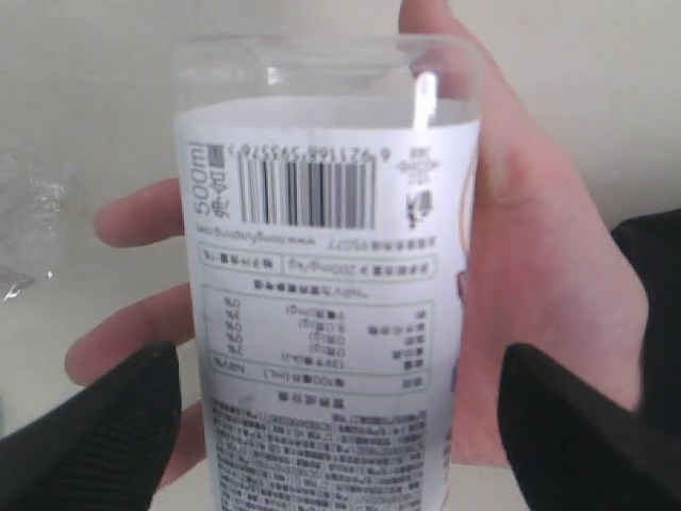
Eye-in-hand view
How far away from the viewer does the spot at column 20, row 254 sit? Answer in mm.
About 236 mm
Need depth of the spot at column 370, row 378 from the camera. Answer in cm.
About 9.6 cm
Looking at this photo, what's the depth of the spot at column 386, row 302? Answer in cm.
About 9.3 cm
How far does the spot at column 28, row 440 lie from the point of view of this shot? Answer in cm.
About 7.7 cm
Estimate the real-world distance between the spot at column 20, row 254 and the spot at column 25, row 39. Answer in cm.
About 9.3 cm
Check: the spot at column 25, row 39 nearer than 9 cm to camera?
No
